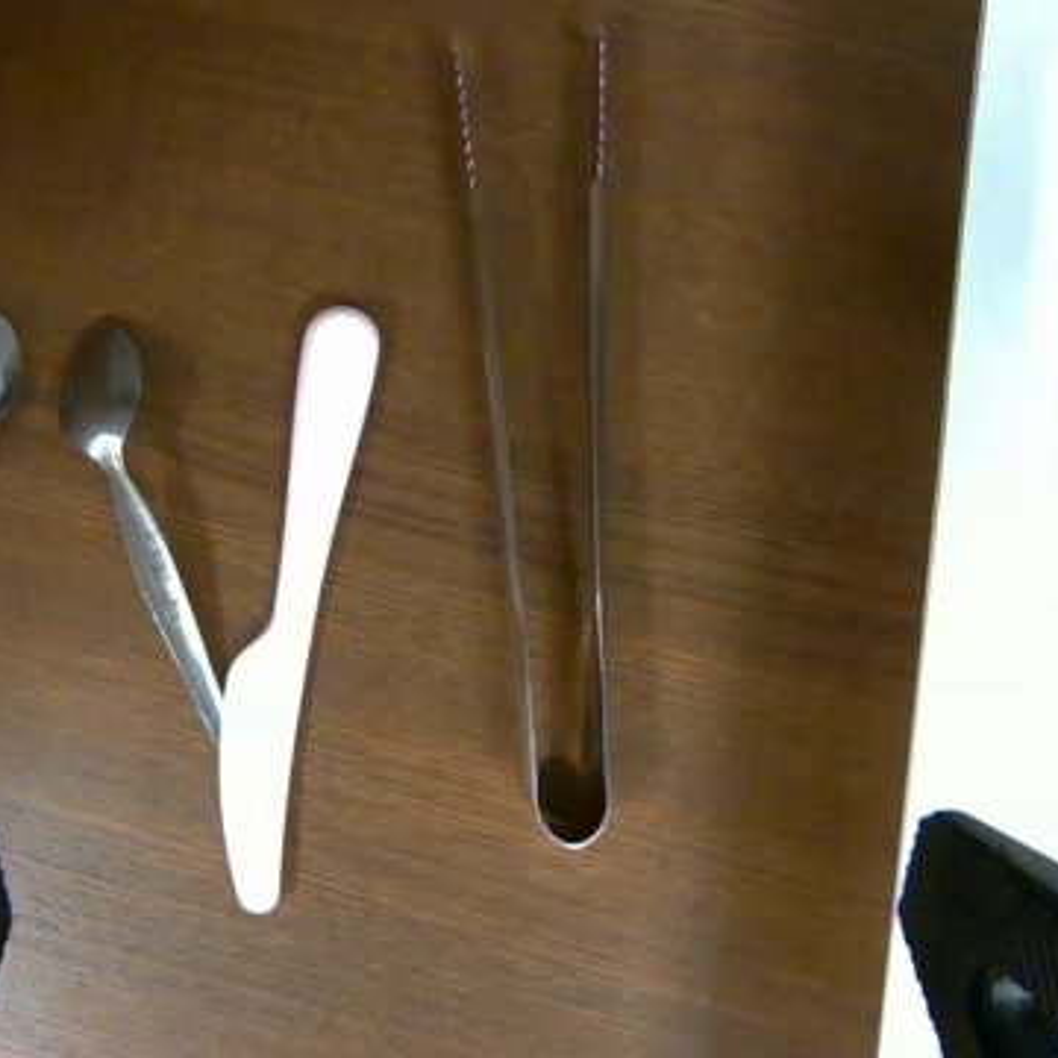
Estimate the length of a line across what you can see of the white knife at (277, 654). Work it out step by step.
Physical size: about 17.0 cm
Edge pixels: (235, 882), (342, 307)
Size in the image = sqrt((342 - 235)^2 + (882 - 307)^2) = 585 px
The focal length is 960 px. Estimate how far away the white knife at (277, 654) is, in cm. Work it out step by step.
Distance from the camera = focal length * physical size / size in the image = 960 * 17.0 / 585 = 27.9 cm
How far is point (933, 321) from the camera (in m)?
0.268
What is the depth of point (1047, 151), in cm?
22.1
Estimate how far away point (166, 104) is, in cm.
28.6
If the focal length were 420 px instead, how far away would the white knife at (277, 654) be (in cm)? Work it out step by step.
Distance from the camera = focal length * physical size / size in the image = 420 * 17.0 / 585 = 12.2 cm
